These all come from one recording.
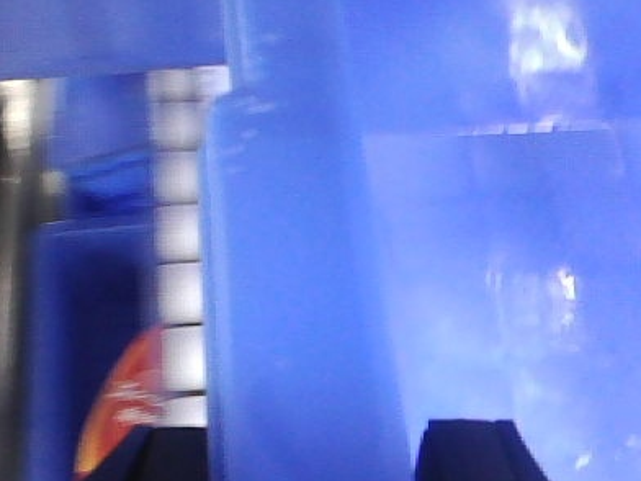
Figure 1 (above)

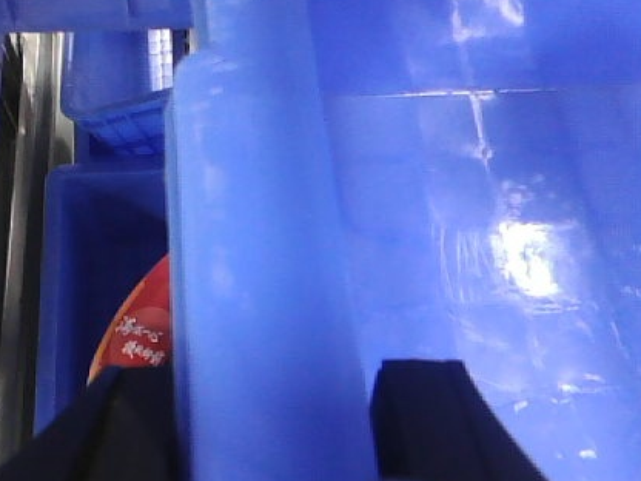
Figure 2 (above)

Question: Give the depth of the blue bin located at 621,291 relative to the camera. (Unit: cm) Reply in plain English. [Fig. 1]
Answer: It's roughly 29.6 centimeters from the lens.

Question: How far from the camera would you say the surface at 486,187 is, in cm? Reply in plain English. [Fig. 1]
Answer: Its depth is about 30.7 centimeters.

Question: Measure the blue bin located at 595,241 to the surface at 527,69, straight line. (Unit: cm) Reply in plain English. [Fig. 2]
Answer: 7.3 centimeters

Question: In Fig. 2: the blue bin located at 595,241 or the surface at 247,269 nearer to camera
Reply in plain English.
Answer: The surface at 247,269 is the nearer one.

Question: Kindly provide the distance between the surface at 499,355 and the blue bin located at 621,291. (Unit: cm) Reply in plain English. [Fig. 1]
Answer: Approximately 5.5 centimeters.

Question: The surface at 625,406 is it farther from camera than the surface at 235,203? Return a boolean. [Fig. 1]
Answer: true

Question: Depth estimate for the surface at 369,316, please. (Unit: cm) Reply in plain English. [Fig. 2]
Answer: About 28.0 centimeters from the camera.

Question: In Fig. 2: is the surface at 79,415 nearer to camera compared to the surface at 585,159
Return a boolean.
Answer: true

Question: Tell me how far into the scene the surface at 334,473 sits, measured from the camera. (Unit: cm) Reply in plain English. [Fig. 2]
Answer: The camera is 9.6 centimeters from the surface at 334,473.

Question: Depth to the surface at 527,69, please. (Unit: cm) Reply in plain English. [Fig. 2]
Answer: 31.1 centimeters from the camera.

